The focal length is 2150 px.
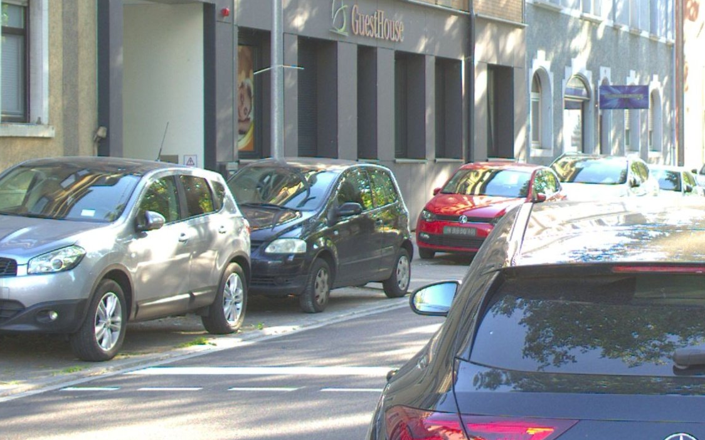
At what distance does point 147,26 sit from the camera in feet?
102

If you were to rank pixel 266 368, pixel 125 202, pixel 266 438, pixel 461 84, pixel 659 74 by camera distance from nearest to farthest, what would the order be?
1. pixel 266 438
2. pixel 266 368
3. pixel 125 202
4. pixel 461 84
5. pixel 659 74

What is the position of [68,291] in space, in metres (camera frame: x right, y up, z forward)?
(-2.22, -0.55, 16.83)

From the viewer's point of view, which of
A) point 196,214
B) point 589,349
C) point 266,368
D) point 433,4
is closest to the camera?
point 589,349

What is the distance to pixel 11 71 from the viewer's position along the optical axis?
81.9 ft

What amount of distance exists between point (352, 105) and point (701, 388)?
1216 inches

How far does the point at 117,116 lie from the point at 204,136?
3.42 m

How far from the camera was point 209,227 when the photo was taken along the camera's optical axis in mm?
18907

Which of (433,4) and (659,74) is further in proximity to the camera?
(659,74)

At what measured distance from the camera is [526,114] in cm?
4641

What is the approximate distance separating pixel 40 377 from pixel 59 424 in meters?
2.96

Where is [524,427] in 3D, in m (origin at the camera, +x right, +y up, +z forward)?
(0.42, -0.50, 5.23)

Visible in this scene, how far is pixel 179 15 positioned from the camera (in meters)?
30.9

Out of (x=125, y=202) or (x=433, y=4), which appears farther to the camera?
(x=433, y=4)

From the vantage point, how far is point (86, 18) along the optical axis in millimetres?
26757

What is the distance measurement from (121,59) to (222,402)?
13.7 meters

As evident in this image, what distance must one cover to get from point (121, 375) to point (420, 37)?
22951mm

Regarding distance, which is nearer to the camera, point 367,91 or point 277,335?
point 277,335

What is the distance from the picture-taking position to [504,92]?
4649 centimetres

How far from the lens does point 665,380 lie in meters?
5.31

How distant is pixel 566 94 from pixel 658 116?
35.6 ft

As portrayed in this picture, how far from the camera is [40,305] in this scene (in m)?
16.7

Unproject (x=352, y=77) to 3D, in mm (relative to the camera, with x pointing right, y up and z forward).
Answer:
(1, 2375, 35968)
